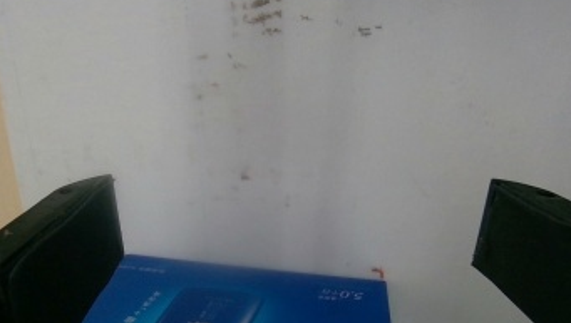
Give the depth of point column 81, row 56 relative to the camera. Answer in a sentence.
The depth of point column 81, row 56 is 31.0 cm.
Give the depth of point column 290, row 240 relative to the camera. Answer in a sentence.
The depth of point column 290, row 240 is 30.9 cm.
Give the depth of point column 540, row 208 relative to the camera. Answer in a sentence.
The depth of point column 540, row 208 is 7.7 cm.
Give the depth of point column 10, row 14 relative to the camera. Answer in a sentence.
The depth of point column 10, row 14 is 31.4 cm.
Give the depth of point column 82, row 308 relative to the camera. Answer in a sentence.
The depth of point column 82, row 308 is 7.4 cm.
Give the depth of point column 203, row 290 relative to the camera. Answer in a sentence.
The depth of point column 203, row 290 is 27.9 cm.
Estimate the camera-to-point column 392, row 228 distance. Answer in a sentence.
From the viewpoint of this photo, point column 392, row 228 is 29.1 cm away.
